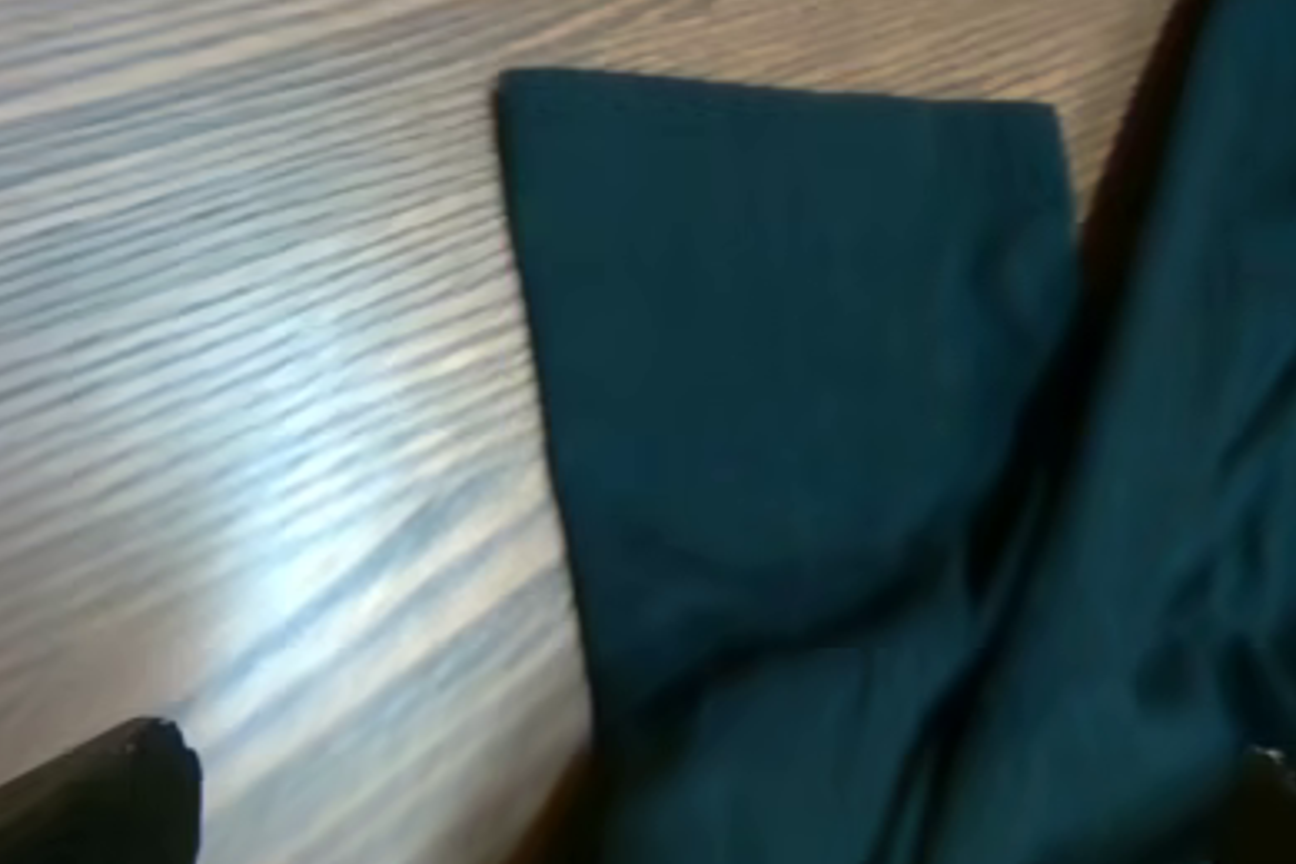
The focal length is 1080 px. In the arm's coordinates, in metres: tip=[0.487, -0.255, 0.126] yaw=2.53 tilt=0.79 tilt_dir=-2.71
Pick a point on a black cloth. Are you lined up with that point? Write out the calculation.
Black cloth: pixel (965, 609)
Spot straight below the gripper: (401, 691)
Error right in the picture ~ 0.137 m
Error up in the picture ~ 0.018 m
Picture right, in the arm's axes = (cos(yaw), sin(yaw)) = (cos(2.53), sin(2.53)) = (-0.819, 0.574)
Picture up, in the arm's axes = (-sin(yaw), cos(yaw)) = (-0.574, -0.819)
Move = error right * picture right + error up * picture up = 0.137 * (-0.819, 0.574) + 0.018 * (-0.574, -0.819) = (-0.123, 0.064) m
Goal = tip + move = (0.487, -0.255) + (-0.123, 0.064) = (0.364, -0.191) m
Length of the move = sqrt((-0.123)**2 + 0.064**2) = 0.139 m
Lined up (within 0.02 m)? 0.139 >= 0.02, so no
